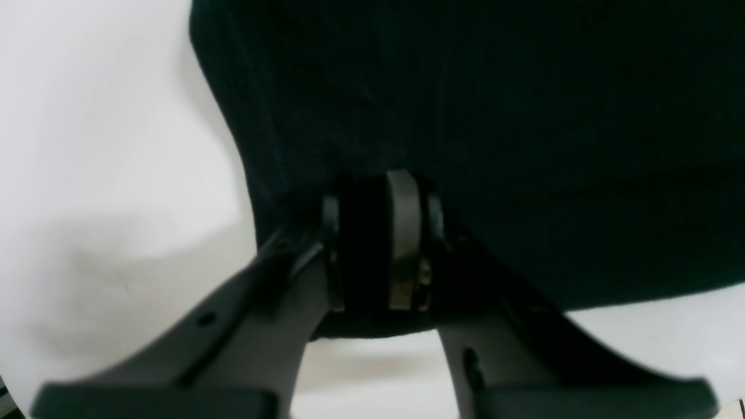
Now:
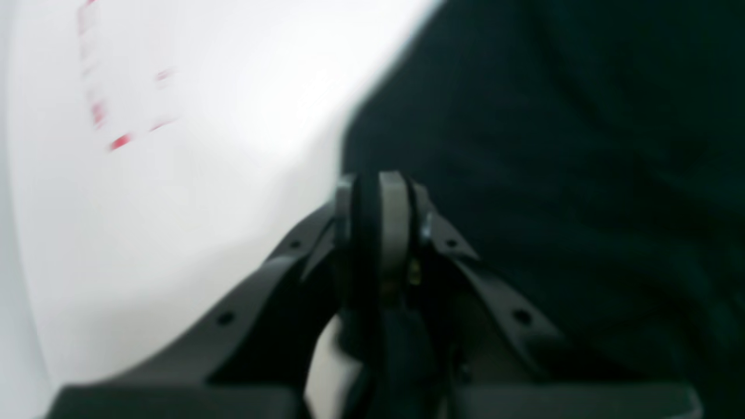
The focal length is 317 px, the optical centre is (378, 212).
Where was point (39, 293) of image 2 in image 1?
out of view
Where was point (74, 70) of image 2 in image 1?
out of view
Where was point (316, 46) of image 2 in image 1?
out of view
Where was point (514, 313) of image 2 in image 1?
on the gripper
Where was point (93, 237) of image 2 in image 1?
out of view
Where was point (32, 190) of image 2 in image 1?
out of view
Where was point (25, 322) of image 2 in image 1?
out of view
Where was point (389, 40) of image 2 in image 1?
out of view
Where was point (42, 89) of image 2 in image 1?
out of view
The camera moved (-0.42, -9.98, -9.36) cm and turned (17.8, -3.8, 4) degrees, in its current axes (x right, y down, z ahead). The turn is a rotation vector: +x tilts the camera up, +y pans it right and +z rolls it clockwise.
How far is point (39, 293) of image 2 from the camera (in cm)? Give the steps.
Match in image 1: out of view, so can't triangulate
Estimated depth ≈ 31.9 cm
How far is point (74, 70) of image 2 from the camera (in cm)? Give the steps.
Match in image 1: out of view, so can't triangulate
Estimated depth ≈ 30.8 cm
